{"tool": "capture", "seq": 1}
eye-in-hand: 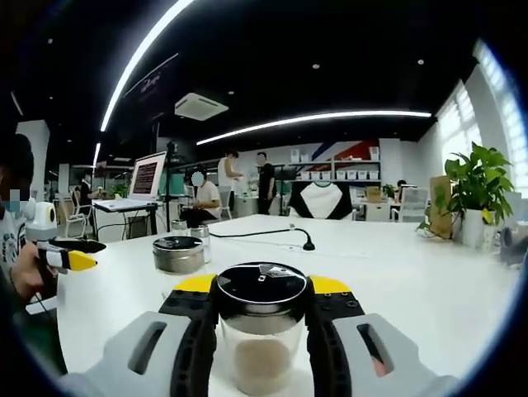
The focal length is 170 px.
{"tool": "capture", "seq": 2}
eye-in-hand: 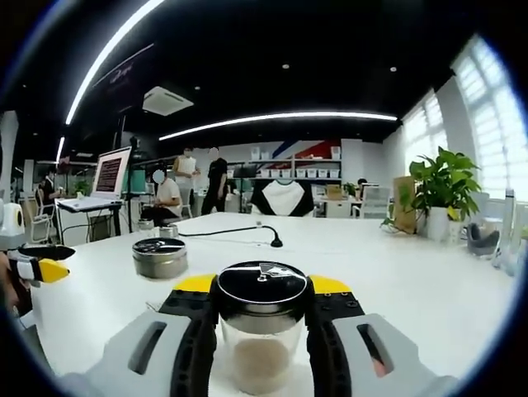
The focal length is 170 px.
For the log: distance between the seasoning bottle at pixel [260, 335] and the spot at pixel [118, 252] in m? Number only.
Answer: 0.47
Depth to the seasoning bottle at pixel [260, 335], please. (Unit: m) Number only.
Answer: 0.07
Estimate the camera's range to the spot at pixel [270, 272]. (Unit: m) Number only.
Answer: 0.10
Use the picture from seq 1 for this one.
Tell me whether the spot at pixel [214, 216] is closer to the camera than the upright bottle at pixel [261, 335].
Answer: No.
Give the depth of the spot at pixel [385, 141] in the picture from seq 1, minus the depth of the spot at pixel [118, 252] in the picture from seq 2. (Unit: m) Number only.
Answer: 3.34
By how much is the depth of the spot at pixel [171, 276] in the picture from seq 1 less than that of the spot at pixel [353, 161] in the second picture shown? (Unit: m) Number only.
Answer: 4.15
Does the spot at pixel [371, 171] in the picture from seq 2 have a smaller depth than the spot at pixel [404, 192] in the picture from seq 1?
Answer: No.
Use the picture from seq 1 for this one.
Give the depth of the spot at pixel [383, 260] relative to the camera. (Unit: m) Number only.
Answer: 0.34
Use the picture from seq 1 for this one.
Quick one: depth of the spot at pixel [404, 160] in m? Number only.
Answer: 3.39
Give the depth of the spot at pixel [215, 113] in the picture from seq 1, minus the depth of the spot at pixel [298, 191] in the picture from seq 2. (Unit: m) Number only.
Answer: 1.81
